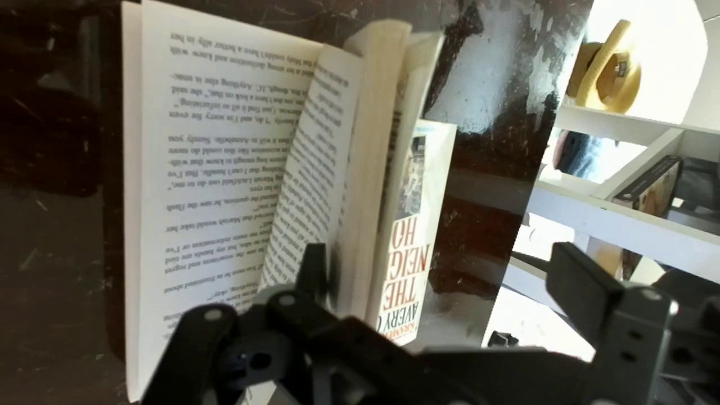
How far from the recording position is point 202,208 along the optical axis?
0.691 feet

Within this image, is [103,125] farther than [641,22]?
No

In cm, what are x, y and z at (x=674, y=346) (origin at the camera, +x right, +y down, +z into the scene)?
(8.6, 3.9, 11.4)

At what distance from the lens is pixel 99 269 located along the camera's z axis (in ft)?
0.617

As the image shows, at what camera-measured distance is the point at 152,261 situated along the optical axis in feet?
0.662

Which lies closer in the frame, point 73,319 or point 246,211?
point 73,319

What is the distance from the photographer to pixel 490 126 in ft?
1.189

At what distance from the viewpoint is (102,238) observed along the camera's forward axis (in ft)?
0.606

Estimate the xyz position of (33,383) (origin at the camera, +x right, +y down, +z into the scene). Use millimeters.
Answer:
(-147, 80, 184)

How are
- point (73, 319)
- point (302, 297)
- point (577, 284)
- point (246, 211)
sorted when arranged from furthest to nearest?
point (246, 211), point (73, 319), point (577, 284), point (302, 297)

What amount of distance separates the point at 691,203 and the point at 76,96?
918mm

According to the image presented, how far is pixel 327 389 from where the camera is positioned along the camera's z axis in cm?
9.8

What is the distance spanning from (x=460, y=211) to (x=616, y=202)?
0.935ft

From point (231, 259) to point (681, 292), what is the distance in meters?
0.671

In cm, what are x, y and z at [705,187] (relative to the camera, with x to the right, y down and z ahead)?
(58.7, -3.2, 70.9)

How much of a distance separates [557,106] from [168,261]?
40.1cm

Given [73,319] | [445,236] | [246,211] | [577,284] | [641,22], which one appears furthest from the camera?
[641,22]

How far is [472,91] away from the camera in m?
0.330

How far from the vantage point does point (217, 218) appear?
21.8 centimetres

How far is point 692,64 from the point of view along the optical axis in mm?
1736

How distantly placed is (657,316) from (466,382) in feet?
0.188
